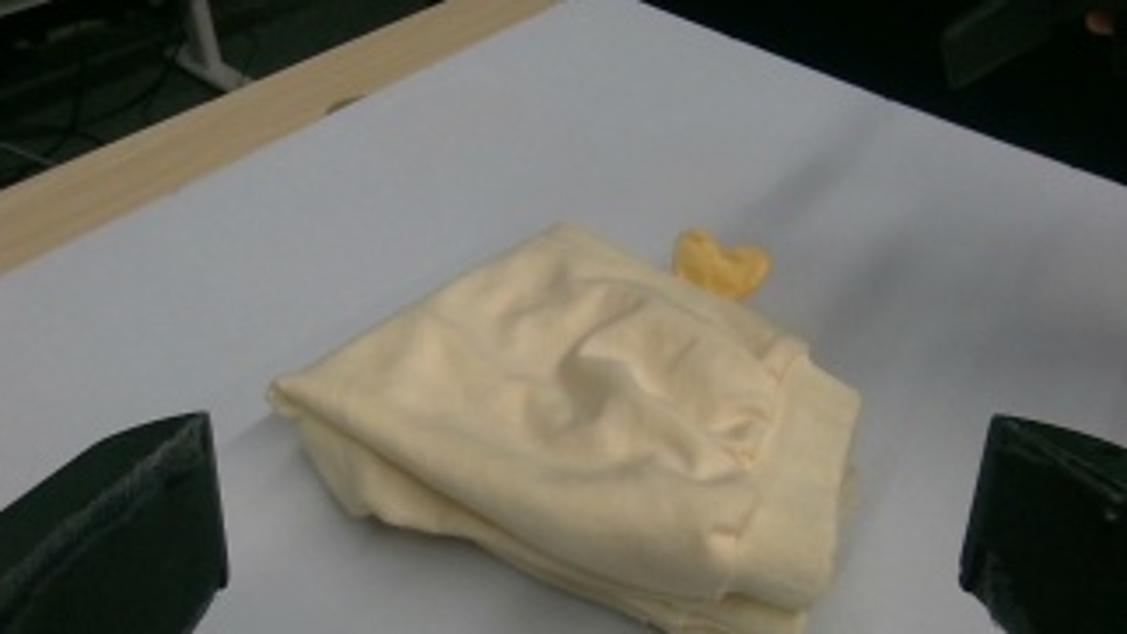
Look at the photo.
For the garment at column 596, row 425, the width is 186 mm.
